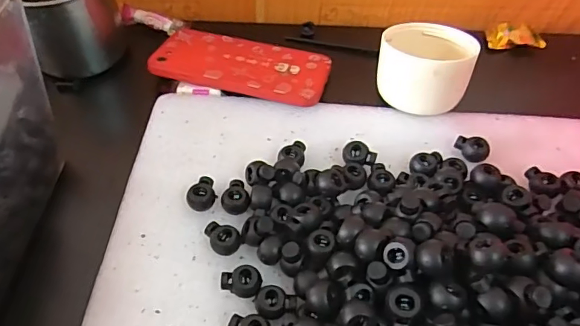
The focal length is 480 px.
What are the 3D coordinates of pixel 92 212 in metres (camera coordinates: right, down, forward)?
(-0.148, 0.037, 0.352)

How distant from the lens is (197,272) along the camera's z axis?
278mm

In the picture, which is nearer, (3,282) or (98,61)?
(3,282)

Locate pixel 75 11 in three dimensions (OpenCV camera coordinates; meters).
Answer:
(-0.159, -0.112, 0.348)

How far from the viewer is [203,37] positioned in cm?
40.8

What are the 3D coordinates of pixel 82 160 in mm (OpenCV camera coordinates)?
(-163, -2, 370)

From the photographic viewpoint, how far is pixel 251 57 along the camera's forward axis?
1.282ft

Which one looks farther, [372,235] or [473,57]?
[473,57]

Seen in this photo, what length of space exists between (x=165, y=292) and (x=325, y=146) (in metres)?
0.146

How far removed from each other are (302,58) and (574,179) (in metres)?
0.212

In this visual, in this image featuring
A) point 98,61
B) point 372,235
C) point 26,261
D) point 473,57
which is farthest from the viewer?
point 98,61

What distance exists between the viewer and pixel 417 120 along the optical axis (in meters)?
0.359

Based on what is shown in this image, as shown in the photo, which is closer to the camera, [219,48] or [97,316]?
[97,316]

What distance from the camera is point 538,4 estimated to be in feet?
1.449

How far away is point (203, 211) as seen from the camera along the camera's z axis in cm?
30.1

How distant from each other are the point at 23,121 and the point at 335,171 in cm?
20.5

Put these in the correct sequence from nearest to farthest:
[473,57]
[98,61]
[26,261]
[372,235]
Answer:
[372,235]
[26,261]
[473,57]
[98,61]

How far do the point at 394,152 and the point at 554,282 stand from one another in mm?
132

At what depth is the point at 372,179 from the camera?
311 mm

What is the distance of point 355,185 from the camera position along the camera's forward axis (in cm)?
31.1

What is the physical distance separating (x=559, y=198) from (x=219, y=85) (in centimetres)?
24.2

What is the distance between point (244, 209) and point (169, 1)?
237mm

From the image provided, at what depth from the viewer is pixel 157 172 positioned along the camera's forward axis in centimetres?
32.1
